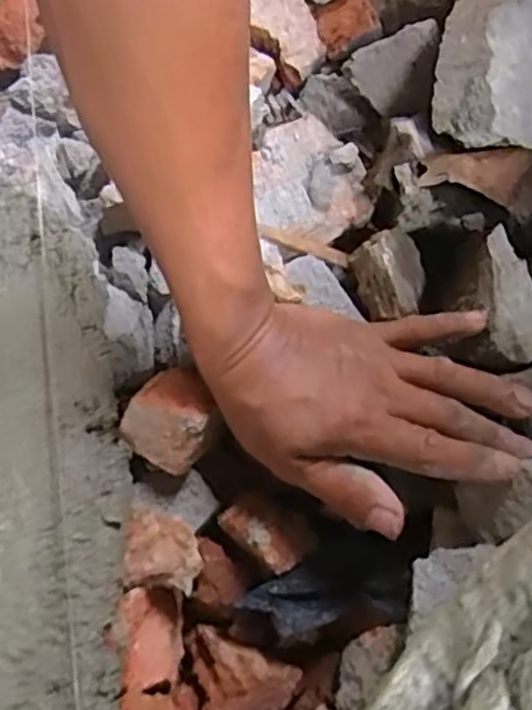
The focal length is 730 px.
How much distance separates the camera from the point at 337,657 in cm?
40.2

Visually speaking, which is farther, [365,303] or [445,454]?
[365,303]

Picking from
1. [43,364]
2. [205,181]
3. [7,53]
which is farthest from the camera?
[7,53]

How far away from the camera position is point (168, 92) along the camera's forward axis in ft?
0.837

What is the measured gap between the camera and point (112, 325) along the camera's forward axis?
1.368 ft

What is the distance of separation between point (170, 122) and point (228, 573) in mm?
237

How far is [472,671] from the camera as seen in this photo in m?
0.151

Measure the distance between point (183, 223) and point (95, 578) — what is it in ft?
0.571

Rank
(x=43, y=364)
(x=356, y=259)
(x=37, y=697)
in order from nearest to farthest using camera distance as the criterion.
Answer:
(x=37, y=697), (x=43, y=364), (x=356, y=259)

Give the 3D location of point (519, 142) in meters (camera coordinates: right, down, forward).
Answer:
(0.142, -0.119, 0.394)

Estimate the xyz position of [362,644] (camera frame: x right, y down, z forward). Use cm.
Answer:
(4.7, 13.8, 37.6)

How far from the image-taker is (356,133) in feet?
1.546

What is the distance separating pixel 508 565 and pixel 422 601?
19.8 cm

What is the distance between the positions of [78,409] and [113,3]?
0.207 metres

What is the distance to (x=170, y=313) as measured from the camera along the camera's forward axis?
1.402 feet

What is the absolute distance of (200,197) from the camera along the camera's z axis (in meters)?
0.296

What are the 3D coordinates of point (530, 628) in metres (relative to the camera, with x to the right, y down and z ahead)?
(0.054, 0.055, 0.158)

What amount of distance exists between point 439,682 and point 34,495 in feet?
0.828

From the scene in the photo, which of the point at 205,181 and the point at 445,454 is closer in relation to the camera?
the point at 205,181

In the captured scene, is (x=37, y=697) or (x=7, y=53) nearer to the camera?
(x=37, y=697)

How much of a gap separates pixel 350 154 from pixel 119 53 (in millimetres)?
227

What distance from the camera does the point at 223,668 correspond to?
1.234ft

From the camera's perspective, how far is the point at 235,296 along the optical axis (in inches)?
13.06
